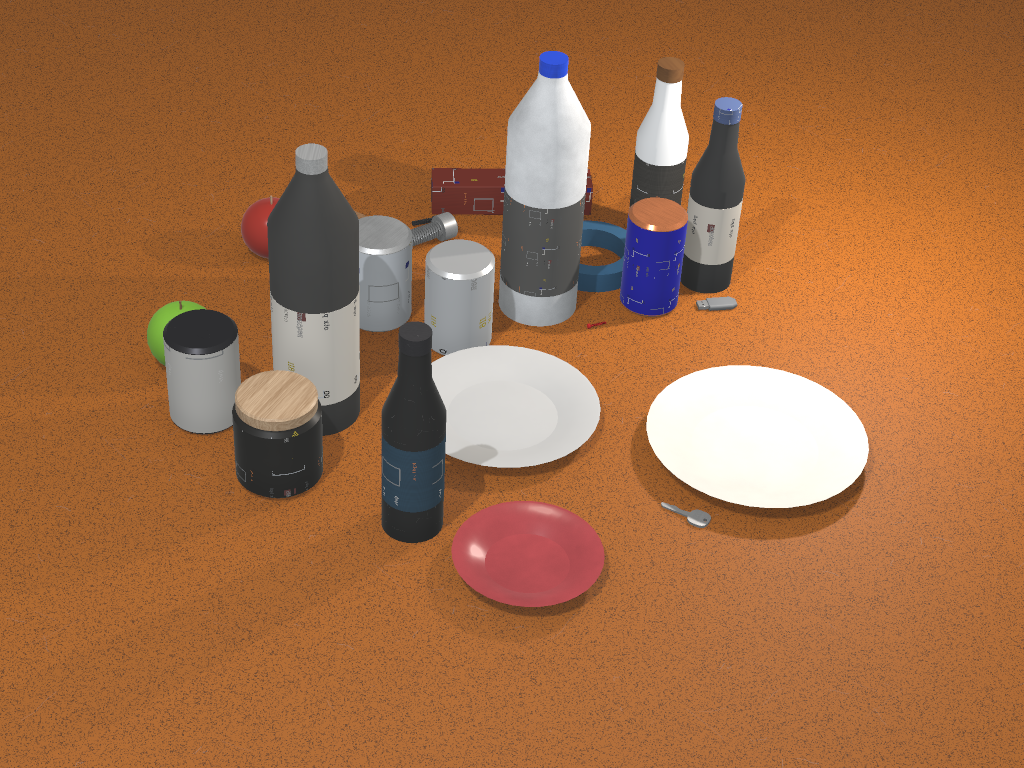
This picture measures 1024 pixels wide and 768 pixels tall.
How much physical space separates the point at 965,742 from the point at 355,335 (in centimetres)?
69.9

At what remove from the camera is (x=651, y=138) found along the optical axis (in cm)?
208.4

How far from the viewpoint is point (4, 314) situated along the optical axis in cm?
200.8

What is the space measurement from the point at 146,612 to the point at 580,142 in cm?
65.8

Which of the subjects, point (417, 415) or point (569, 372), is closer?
point (417, 415)

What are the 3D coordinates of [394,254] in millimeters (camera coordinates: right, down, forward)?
(-125, -138, 1952)

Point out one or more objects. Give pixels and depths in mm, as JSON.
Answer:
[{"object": "plate", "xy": [757, 436], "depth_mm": 1898}]

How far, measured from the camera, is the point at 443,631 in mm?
1664

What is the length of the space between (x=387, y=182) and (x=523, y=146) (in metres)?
0.39

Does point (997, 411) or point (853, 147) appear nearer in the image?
point (997, 411)

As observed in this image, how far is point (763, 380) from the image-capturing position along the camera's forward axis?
1954mm

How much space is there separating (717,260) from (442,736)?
0.73m

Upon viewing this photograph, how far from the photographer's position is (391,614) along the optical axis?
5.504 feet

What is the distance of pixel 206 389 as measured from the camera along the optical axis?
1824 millimetres

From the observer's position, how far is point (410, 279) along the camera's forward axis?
2.00 m

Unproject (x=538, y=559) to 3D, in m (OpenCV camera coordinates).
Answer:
(0.025, 0.167, 1.738)

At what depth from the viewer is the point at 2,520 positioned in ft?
5.75

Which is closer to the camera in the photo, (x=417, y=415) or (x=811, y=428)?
(x=417, y=415)
